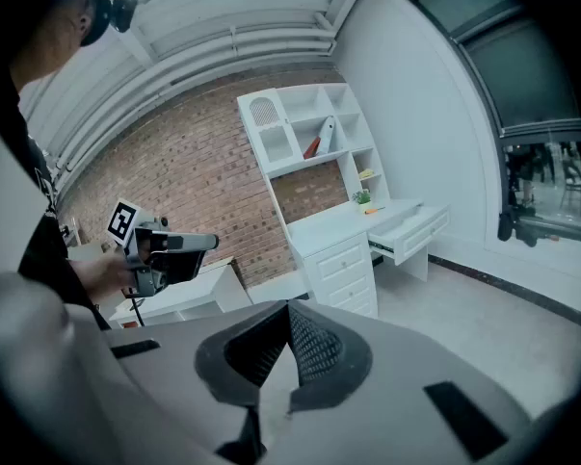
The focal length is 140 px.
1. Is the point at (409, 288) less than 0.5 m away from where the picture was taken? (yes/no)
No
2. For this photo, is the point at (355, 144) or the point at (334, 269) closer to the camera?
The point at (334, 269)
3. Estimate depth: the point at (391, 178).
1.34 m
4. How much distance separates the camera from the point at (228, 253)?
1.28 m
5. Pick the nearer of the point at (376, 280) and the point at (171, 168).
The point at (171, 168)
6. How much distance lies between the point at (409, 288) and the point at (376, 280), point to point?
0.35 m
7. Estimate, in the real 3D scene, the distance from the point at (391, 178) to the point at (334, 269).
1.30 m
